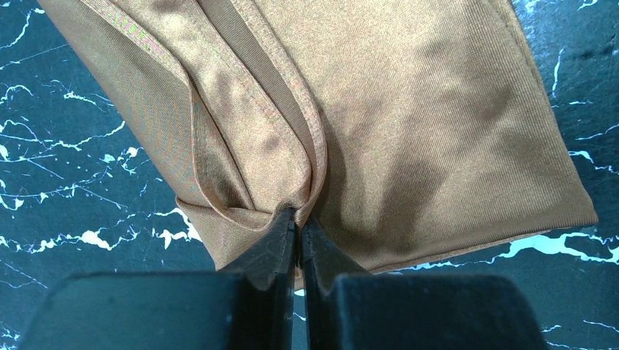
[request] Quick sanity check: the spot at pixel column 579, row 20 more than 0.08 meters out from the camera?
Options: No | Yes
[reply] Yes
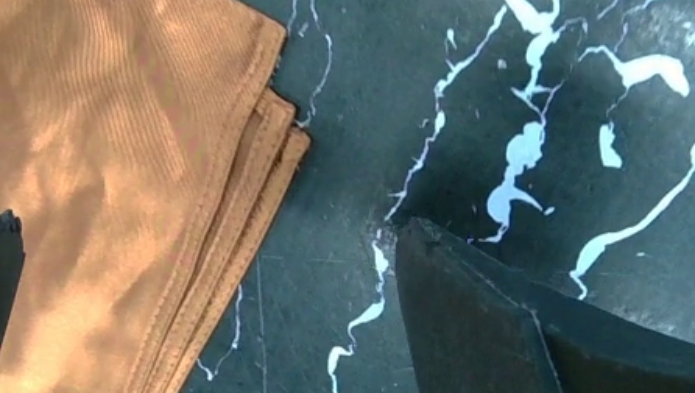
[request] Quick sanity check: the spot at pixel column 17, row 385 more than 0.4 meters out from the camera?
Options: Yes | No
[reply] No
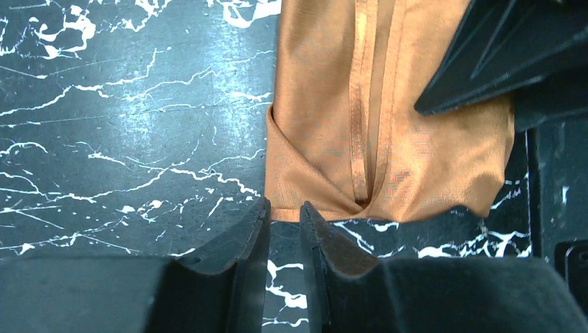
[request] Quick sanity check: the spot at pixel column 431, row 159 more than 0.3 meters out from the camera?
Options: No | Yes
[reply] No
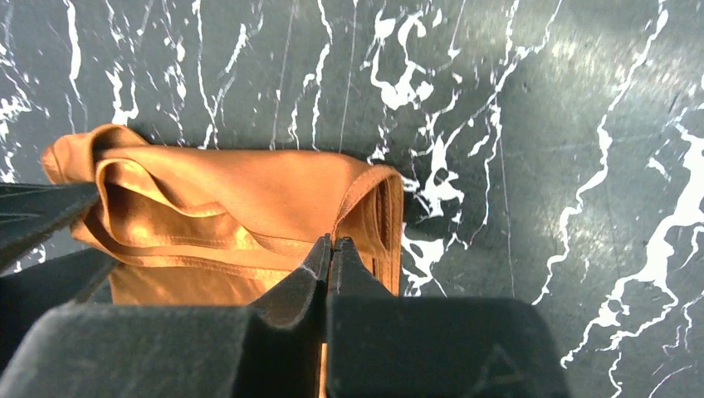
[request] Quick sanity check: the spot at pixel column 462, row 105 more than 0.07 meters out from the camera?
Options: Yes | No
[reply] Yes
